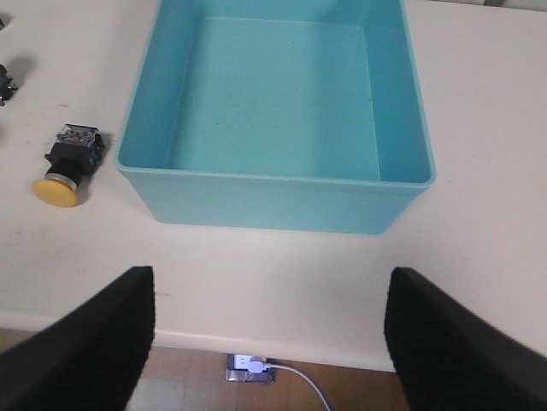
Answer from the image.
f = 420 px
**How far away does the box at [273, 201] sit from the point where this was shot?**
345 mm

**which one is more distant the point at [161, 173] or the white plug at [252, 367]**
the white plug at [252, 367]

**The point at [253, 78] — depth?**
496 mm

